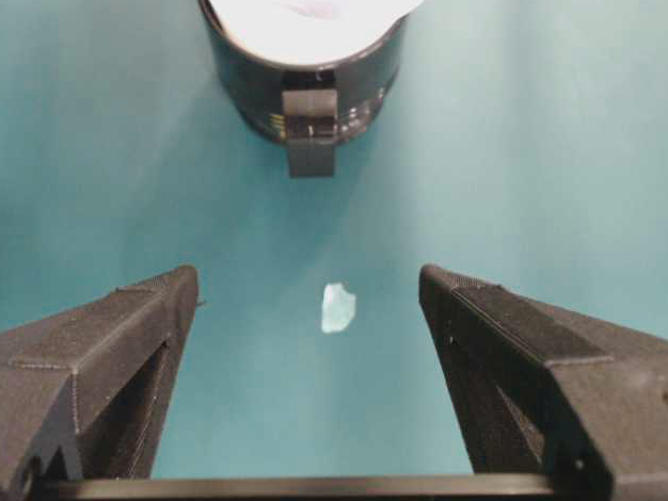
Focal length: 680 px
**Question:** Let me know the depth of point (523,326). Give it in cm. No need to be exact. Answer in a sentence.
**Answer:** The camera sees point (523,326) at a depth of 12 centimetres.

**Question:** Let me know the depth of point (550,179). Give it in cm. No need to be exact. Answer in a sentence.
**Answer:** The camera sees point (550,179) at a depth of 27 centimetres.

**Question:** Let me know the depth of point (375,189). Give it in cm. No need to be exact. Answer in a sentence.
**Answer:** The camera sees point (375,189) at a depth of 26 centimetres.

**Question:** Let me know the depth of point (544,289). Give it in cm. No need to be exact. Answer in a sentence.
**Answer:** The camera sees point (544,289) at a depth of 25 centimetres.

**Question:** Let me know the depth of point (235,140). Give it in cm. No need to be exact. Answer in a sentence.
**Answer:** The camera sees point (235,140) at a depth of 27 centimetres.

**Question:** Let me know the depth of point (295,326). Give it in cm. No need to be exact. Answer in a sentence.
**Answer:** The camera sees point (295,326) at a depth of 25 centimetres.

